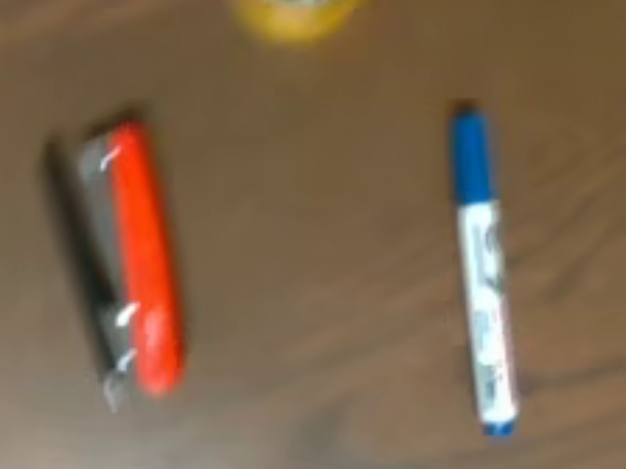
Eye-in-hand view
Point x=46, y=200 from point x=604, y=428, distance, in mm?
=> 263 mm.
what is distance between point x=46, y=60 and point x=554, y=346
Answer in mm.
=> 249 mm.
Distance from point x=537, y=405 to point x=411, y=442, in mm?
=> 60 mm.
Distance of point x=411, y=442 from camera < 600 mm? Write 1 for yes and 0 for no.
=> 1
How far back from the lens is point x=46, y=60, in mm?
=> 386 mm.
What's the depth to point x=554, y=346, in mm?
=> 404 mm.
